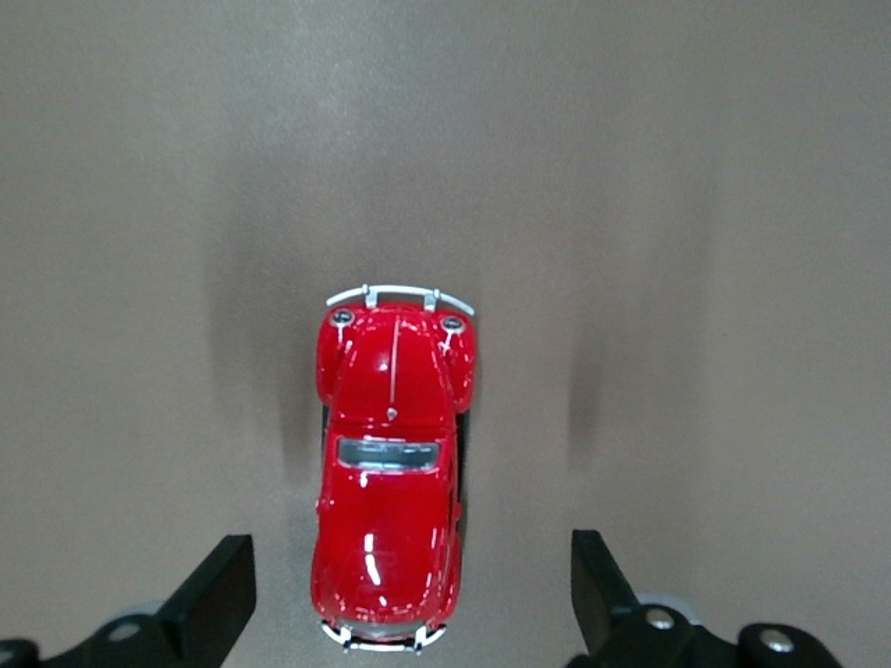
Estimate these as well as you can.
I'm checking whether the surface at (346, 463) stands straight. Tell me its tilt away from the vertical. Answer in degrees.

around 74 deg

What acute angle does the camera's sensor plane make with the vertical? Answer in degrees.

around 82 deg

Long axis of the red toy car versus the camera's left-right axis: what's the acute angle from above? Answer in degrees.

around 89 deg

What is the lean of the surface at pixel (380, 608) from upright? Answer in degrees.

around 84 deg

